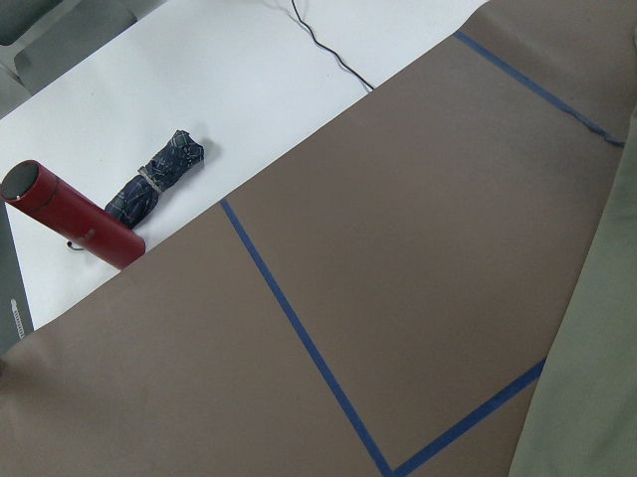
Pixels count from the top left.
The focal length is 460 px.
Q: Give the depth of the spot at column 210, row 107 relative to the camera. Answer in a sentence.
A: The camera is 887 mm from the spot at column 210, row 107.
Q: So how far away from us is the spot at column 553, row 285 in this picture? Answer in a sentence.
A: The spot at column 553, row 285 sits about 464 mm away.
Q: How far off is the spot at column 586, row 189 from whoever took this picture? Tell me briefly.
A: About 498 mm.
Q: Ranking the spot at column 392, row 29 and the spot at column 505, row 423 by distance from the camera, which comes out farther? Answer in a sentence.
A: The more distant is the spot at column 392, row 29.
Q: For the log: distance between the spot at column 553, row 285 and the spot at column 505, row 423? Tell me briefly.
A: Straight line: 145 mm.
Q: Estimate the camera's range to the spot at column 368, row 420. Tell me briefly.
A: Depth: 459 mm.
